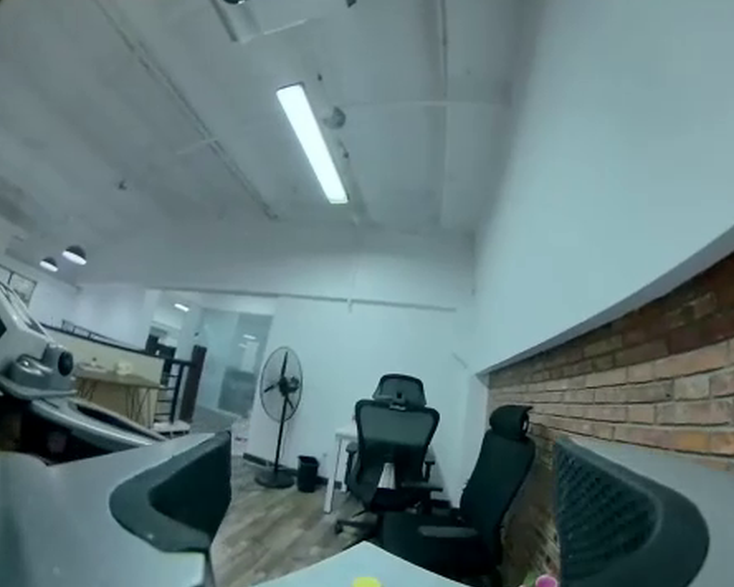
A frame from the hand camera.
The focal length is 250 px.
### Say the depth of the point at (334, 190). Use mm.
2362

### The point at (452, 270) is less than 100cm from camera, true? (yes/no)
No

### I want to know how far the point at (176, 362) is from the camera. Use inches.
111

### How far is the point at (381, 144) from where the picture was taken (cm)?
222

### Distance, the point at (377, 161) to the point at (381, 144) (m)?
0.20

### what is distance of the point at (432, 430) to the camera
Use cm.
134

